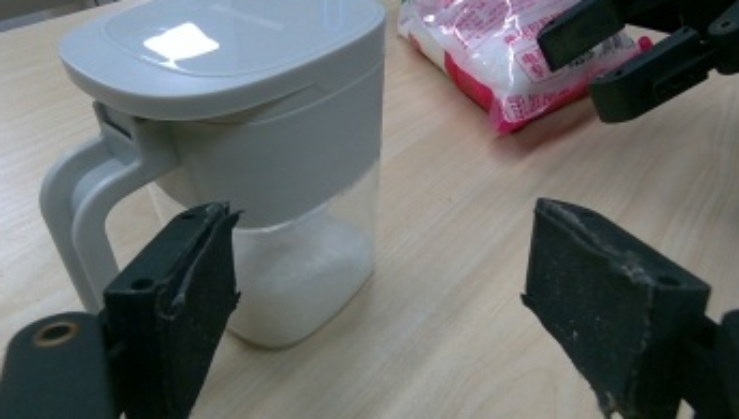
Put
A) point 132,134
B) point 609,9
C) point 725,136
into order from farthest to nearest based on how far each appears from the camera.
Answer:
point 725,136 → point 609,9 → point 132,134

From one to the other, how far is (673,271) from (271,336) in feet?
0.45

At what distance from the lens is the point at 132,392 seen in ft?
0.22

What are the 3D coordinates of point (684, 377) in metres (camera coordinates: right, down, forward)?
(0.046, 0.024, 0.071)

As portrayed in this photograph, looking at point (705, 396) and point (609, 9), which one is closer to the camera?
point (705, 396)

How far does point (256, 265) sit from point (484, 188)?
0.492 feet

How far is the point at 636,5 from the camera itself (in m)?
0.23

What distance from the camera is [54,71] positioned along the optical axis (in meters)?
0.36

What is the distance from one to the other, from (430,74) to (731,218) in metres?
0.21

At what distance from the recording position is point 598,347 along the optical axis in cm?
8.0

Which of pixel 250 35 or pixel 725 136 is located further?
pixel 725 136

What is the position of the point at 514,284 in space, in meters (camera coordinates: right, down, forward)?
(0.063, 0.033, 0.208)

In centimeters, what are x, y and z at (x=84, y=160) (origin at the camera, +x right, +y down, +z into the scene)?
(-7.7, -1.3, 12.1)

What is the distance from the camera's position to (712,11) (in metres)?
0.23

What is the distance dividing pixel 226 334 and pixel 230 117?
0.349ft

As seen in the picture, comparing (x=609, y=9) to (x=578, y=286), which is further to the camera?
(x=609, y=9)

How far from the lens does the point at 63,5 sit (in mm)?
1368

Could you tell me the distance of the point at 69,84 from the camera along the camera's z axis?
1.116 feet

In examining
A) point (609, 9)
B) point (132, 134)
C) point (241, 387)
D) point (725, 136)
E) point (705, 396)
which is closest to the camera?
point (705, 396)

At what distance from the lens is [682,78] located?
0.626ft

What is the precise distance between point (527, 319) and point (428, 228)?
0.06m

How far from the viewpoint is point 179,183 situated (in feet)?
0.42

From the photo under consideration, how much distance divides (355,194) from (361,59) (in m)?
0.05
